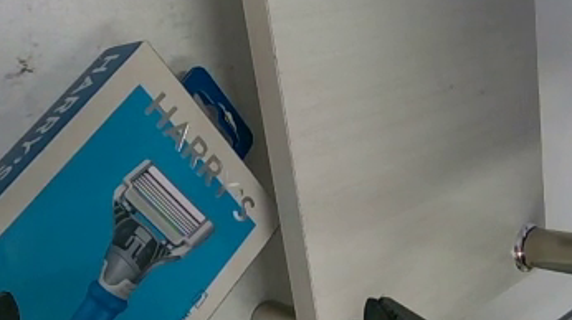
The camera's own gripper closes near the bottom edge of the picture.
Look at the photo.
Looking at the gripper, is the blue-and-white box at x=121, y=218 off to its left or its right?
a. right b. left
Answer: b.
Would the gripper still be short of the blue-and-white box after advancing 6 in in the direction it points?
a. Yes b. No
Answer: b.
